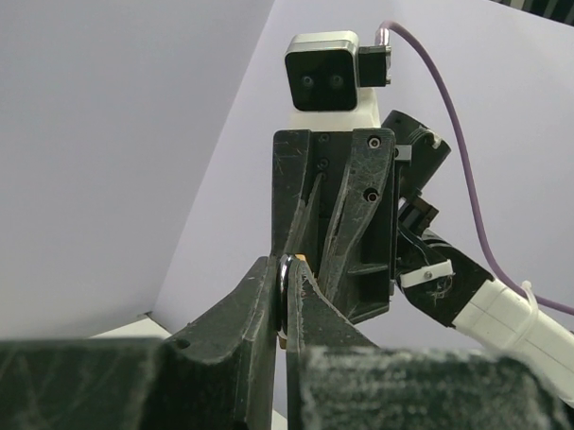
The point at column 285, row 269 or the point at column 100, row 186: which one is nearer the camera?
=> point at column 285, row 269
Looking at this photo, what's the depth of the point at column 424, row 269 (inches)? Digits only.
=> 11.6
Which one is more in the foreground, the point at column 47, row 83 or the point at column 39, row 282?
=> point at column 47, row 83
